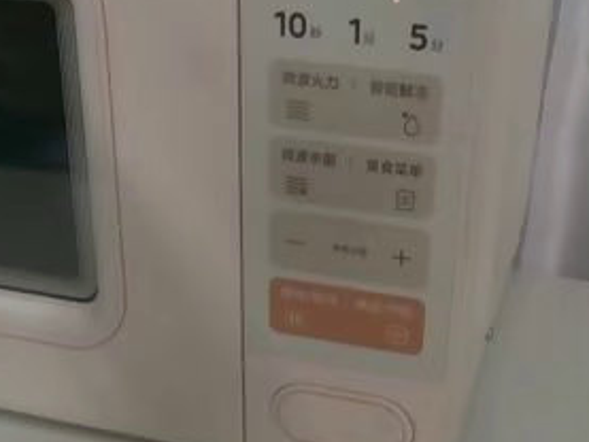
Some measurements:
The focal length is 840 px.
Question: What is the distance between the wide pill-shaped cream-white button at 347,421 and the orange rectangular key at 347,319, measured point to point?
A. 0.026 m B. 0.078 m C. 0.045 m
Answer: C

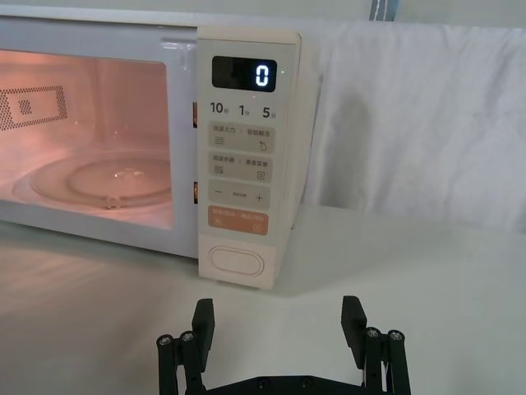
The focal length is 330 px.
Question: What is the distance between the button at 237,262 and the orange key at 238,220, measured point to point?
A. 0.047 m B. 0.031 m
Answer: A

